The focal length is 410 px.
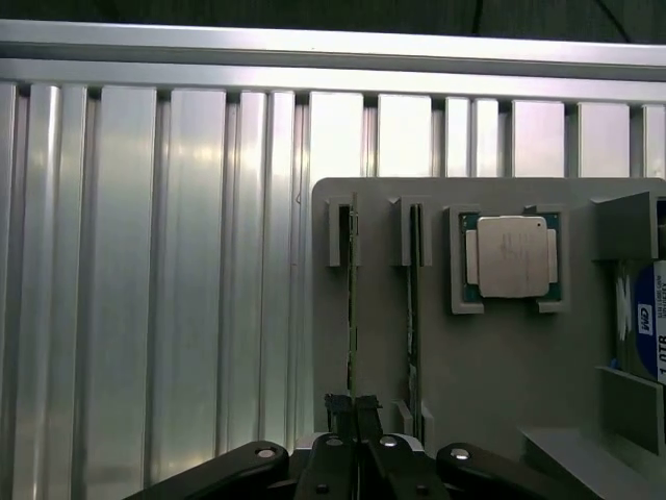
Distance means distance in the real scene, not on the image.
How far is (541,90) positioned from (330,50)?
0.417 ft

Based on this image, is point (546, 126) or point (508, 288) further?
point (546, 126)

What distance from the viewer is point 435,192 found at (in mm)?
229

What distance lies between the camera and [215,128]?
0.23m

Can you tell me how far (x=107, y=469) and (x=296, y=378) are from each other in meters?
0.12

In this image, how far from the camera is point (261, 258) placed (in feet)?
0.77

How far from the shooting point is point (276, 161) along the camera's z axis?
0.23 meters

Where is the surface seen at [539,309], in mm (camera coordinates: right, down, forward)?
(111, 29, 217)

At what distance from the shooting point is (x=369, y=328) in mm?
224

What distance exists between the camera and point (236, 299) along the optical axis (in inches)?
9.15

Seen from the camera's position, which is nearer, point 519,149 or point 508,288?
point 508,288

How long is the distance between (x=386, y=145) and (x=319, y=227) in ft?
0.20

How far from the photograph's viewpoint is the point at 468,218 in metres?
0.22

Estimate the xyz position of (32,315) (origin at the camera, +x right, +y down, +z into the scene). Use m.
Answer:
(-0.168, 0.034, 0.227)

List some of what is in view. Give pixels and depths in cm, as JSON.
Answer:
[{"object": "grey parts holder", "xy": [490, 366], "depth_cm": 22.6}]

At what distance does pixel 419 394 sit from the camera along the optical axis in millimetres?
204

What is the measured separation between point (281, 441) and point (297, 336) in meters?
0.06
